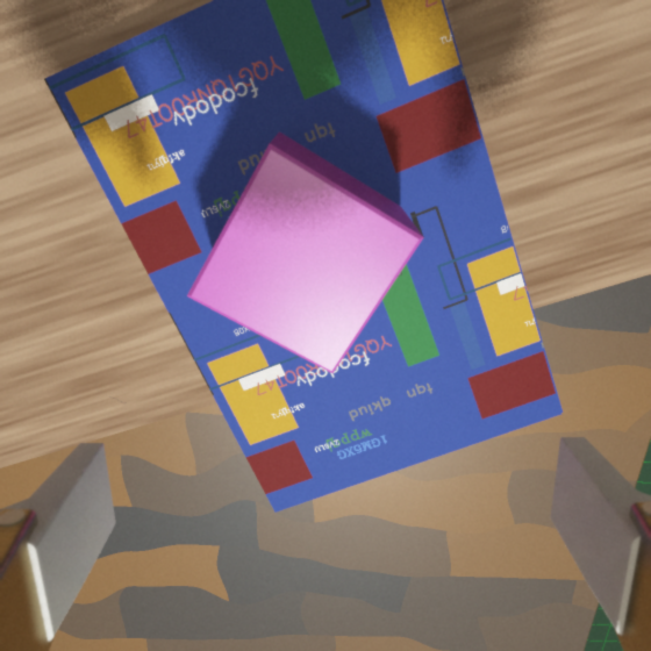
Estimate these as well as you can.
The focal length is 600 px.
| the book side relative to gripper (left/right) | Right. |
| end effector approach distance the book | 5.0 inches. |
| pre-approach TCP alignment for the cube | Left by 0.3 inches, then up by 1.6 inches. |
